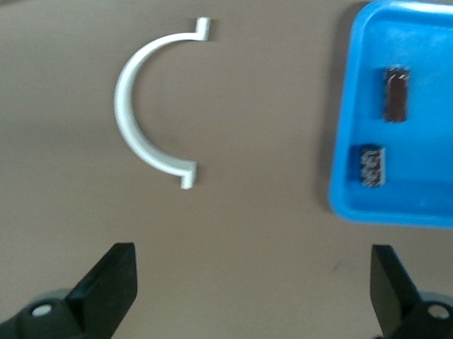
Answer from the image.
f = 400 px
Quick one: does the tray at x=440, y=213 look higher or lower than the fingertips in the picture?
higher
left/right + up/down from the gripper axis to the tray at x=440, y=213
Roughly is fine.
211 millimetres to the right, then 89 millimetres down
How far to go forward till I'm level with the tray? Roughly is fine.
324 millimetres
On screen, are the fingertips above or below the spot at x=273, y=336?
above
